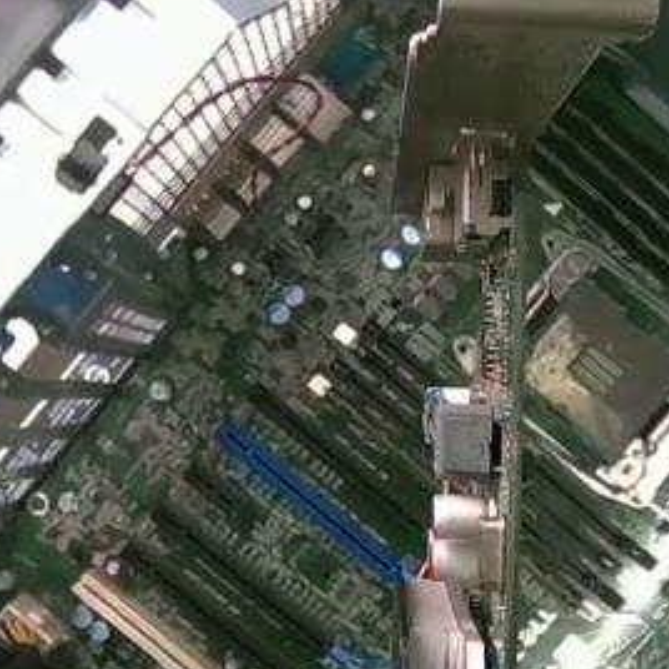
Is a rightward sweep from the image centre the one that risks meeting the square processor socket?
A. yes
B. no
A
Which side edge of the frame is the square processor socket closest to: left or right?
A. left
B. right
B
